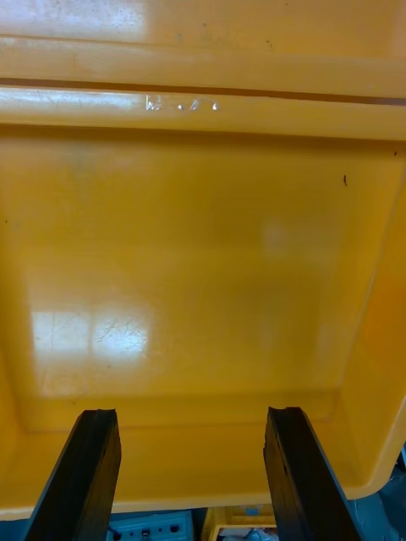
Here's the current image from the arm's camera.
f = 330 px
Q1. Need to know the nearer one: the surface at (164, 136) or the surface at (114, 78).
A1. the surface at (114, 78)

Q2. Need to know the nearer one: the surface at (174, 133) or the surface at (324, 373).
A2. the surface at (174, 133)

Q3. Need to know the nearer one: the surface at (85, 392) or the surface at (264, 90).
A3. the surface at (264, 90)

Q4. the depth at the surface at (156, 446)?
A4. 305 mm

Q5. What distance separates the surface at (264, 90) from the surface at (156, 446)?
A5. 301 mm

Q6. Let me check the distance from the surface at (174, 133) to the surface at (324, 373).
A6. 246 mm

Q7. Based on this photo, what's the distance between the surface at (85, 392) and the surface at (114, 78)?
A7. 258 mm

